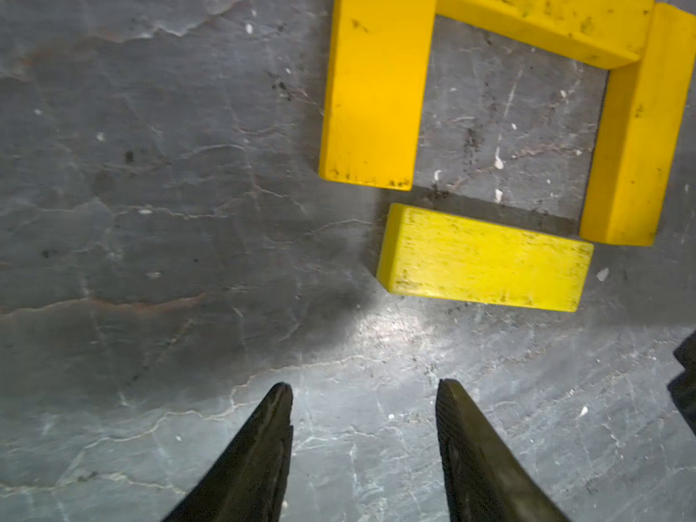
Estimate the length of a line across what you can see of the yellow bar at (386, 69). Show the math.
Physical span ~ 3.0 cm
Edges: (329, 63), (426, 74)
Span in pixels = sqrt((426 - 329)**2 + (74 - 63)**2) = 98 px
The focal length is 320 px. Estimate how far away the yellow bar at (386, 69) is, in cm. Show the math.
Depth = focal length * physical span / span in pixels = 320 * 3.0 / 98 = 9.8 cm
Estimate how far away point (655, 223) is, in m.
0.139
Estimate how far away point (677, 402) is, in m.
0.099
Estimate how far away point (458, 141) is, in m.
0.122
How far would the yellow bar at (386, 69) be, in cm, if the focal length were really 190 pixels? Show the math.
Depth = focal length * physical span / span in pixels = 190 * 3.0 / 98 = 5.8 cm
